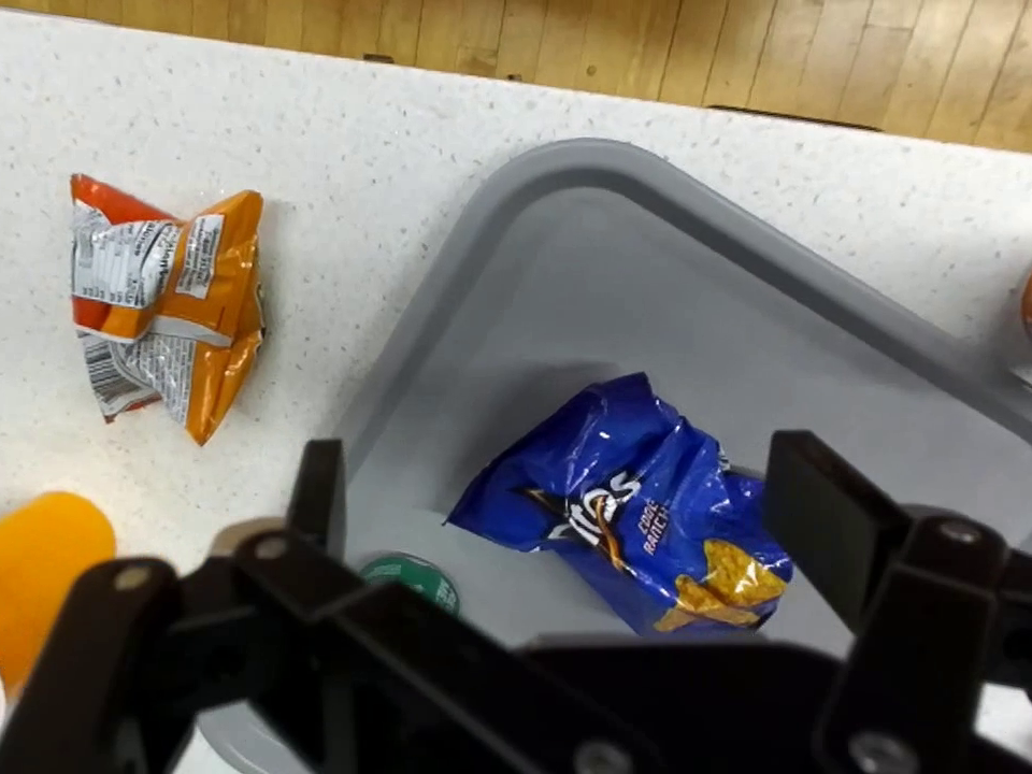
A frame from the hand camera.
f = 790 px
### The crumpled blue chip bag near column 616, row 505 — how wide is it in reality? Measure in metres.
I'd put it at 0.121 metres.

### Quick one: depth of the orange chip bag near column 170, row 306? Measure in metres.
The camera is 0.342 metres from the orange chip bag near column 170, row 306.

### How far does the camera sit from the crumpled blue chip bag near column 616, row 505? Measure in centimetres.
The camera is 33.4 centimetres from the crumpled blue chip bag near column 616, row 505.

